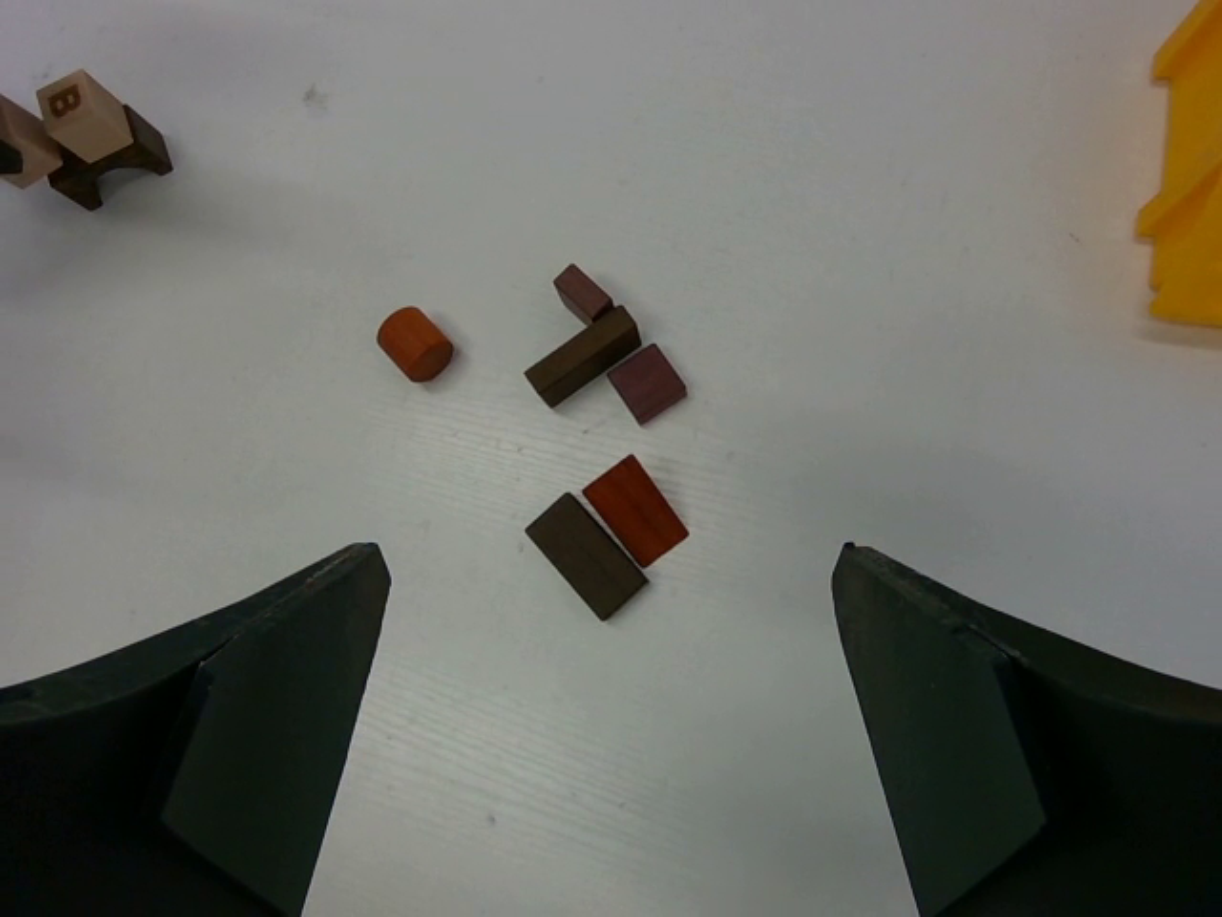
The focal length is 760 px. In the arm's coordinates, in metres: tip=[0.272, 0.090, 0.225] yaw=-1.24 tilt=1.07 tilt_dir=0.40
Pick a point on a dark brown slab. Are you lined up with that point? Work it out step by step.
Dark brown slab: at (566, 533)
Where the gripper would land if lowered vertically: (668, 593)
Offset right in the image ≈ -0.048 m
Offset up in the image ≈ 0.028 m
Image right, in the arm's axes = (cos(yaw), sin(yaw)) = (cos(-1.24), sin(-1.24)) = (0.325, -0.946)
Image up, in the arm's axes = (-sin(yaw), cos(yaw)) = (0.946, 0.325)
Move = offset right · image right + offset up · image up = -0.048 · (0.325, -0.946) + 0.028 · (0.946, 0.325) = (0.011, 0.055) m
New position = tip + move = (0.272, 0.090) + (0.011, 0.055) = (0.283, 0.145) m
Length of the move = √(0.011² + 0.055²) = 0.056 m
Lined up (within 0.02 m)? 0.056 ≥ 0.02, so no
